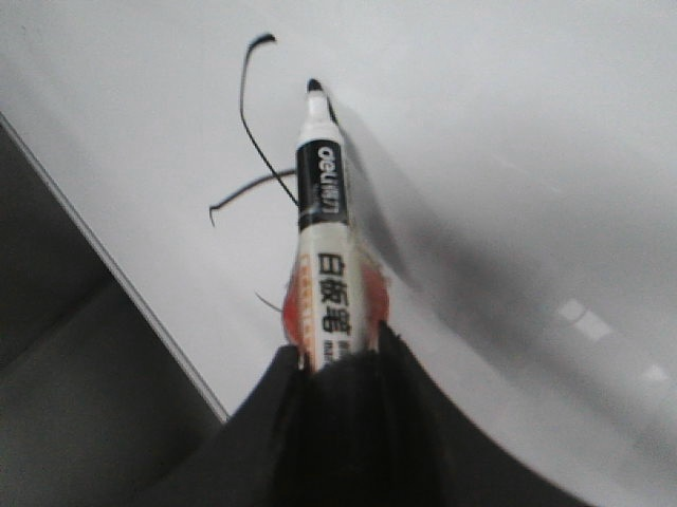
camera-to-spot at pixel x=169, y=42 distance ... 222 mm.
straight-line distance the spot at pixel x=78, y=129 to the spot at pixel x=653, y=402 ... 355 mm.
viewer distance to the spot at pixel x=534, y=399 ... 151 mm.
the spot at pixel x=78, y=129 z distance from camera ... 352 mm.
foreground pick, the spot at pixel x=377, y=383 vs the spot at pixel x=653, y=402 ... The spot at pixel x=377, y=383.
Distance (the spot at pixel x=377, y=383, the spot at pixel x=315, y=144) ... 68 mm.
